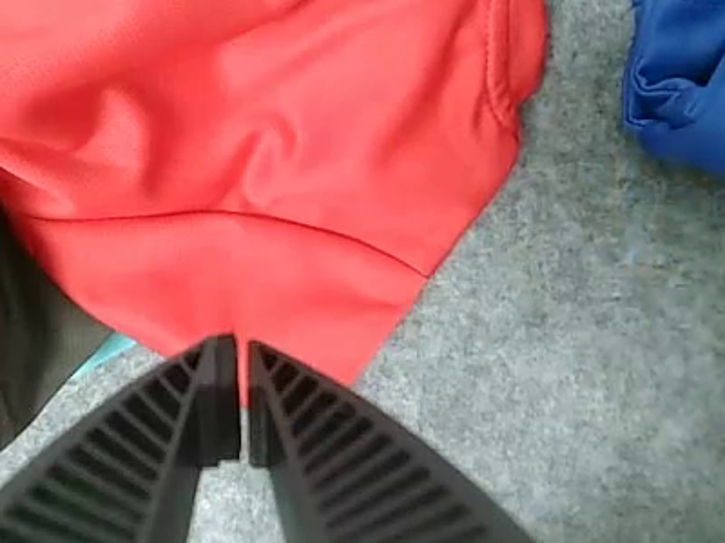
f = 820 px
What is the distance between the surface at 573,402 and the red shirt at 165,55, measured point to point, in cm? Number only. 15.1
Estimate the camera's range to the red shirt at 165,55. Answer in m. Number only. 0.180
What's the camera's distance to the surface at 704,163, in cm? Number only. 23.4
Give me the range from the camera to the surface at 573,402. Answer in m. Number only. 0.248
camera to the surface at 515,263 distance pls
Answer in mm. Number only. 245
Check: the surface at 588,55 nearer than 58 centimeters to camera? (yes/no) yes
